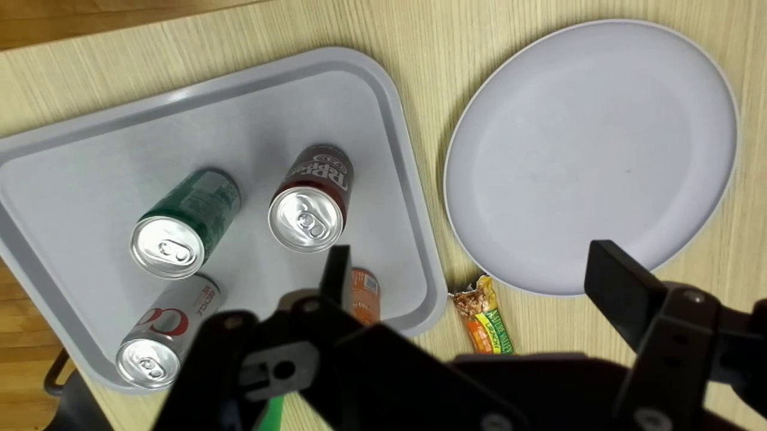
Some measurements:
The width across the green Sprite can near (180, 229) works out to 6 cm.
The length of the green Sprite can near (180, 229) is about 11 cm.
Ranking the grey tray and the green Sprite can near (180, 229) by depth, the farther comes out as the grey tray.
